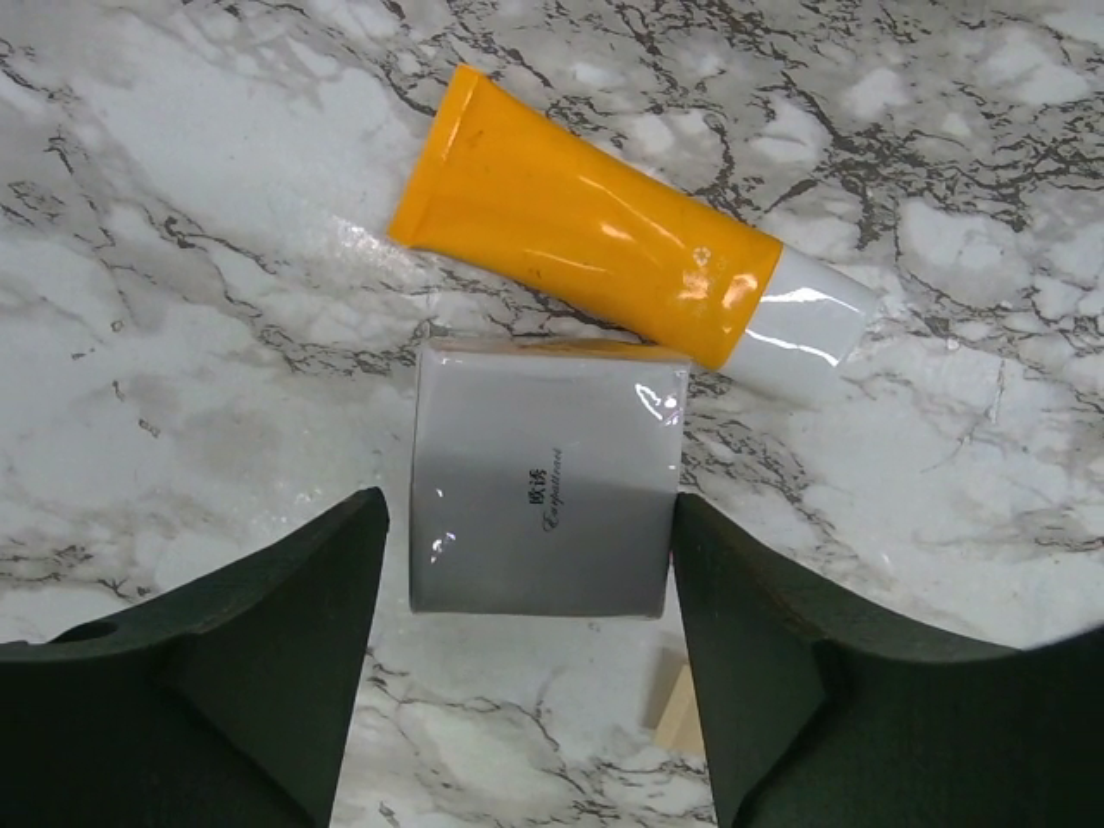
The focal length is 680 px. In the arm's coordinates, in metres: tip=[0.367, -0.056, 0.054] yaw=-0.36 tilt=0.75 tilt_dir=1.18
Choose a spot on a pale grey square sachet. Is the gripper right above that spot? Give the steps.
Pale grey square sachet: at (549, 440)
Where the gripper would land: (527, 507)
Gap right in the picture ≈ 0.005 m
Gap up in the picture ≈ 0.016 m
Picture right, in the arm's axes = (cos(yaw), sin(yaw)) = (cos(-0.36), sin(-0.36)) = (0.936, -0.352)
Picture up, in the arm's axes = (-sin(yaw), cos(yaw)) = (0.352, 0.936)
Move = gap right * picture right + gap up * picture up = 0.005 * (0.936, -0.352) + 0.016 * (0.352, 0.936) = (0.010, 0.013) m
Target = tip + move = (0.367, -0.056) + (0.010, 0.013) = (0.377, -0.043) m
Length of the move = sqrt(0.010^2 + 0.013^2) = 0.016 m
Lined up (within 0.02 m)? 0.016 < 0.02, so yes
